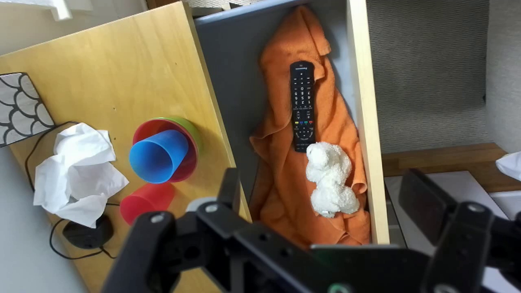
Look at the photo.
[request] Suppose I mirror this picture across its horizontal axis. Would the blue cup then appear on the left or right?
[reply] left
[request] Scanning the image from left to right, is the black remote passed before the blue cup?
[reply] no
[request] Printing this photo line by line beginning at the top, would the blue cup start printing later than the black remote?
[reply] yes
